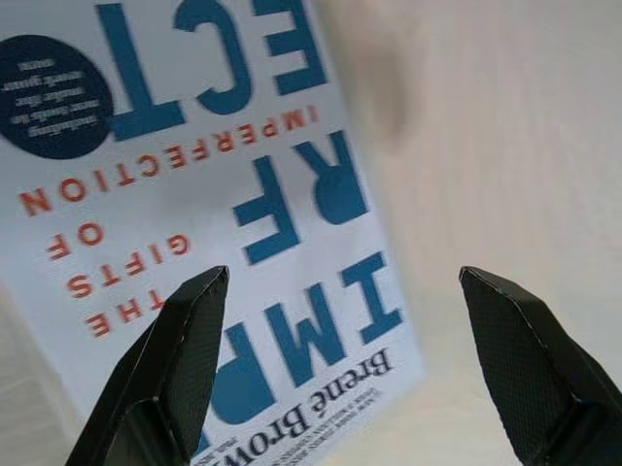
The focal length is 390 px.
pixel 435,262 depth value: 7 inches.
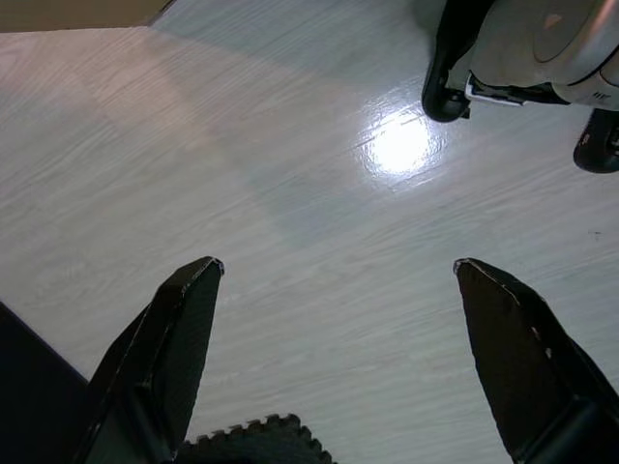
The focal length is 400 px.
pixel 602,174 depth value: 22 inches.
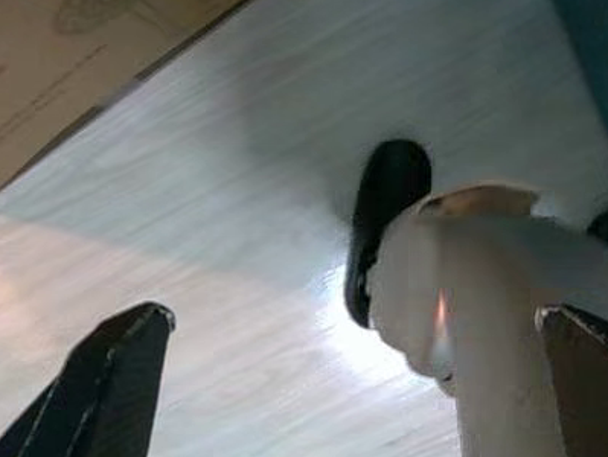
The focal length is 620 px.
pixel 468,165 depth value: 24 inches.
